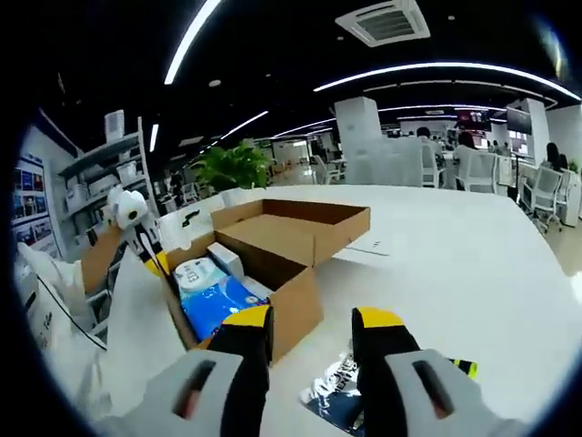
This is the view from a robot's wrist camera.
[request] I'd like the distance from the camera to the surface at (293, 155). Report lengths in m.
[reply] Approx. 4.827 m
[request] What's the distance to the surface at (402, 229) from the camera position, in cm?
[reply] Approx. 43.4 cm
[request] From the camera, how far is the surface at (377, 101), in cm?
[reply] Approx. 450.3 cm
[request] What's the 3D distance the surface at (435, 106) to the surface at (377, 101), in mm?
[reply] Approx. 1713 mm
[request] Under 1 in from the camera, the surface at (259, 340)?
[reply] No
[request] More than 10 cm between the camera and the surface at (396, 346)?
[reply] No
